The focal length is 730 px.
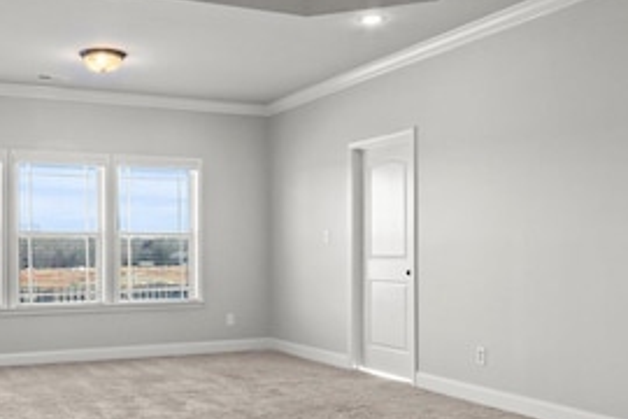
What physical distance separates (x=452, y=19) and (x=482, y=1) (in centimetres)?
39

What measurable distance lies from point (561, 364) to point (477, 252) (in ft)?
3.31

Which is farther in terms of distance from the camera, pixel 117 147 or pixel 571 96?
pixel 117 147

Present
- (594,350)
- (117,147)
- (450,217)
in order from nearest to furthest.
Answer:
1. (594,350)
2. (450,217)
3. (117,147)

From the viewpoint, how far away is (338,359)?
684 centimetres

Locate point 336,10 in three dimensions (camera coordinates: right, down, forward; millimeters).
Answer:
(116, -1317, 4999)

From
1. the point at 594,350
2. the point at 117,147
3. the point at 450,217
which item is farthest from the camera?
the point at 117,147

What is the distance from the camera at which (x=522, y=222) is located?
17.0 ft

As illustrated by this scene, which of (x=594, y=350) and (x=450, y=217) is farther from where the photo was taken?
(x=450, y=217)

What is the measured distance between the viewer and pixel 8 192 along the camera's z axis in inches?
259

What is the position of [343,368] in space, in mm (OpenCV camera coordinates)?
(234, 1456, 6697)

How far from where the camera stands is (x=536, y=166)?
16.7 ft

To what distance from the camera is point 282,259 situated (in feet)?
25.6

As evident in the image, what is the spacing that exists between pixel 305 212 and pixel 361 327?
1355mm

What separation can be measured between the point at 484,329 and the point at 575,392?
807mm

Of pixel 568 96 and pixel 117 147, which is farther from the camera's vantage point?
pixel 117 147

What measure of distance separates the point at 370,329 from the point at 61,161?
132 inches

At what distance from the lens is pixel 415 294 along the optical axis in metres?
6.03

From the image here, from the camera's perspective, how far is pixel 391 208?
6435mm

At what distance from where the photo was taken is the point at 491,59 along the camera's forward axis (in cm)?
545

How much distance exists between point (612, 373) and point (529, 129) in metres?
1.63

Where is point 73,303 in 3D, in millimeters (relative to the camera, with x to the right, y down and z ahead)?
(-2367, 927, 6818)

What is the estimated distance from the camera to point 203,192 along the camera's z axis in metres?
7.62
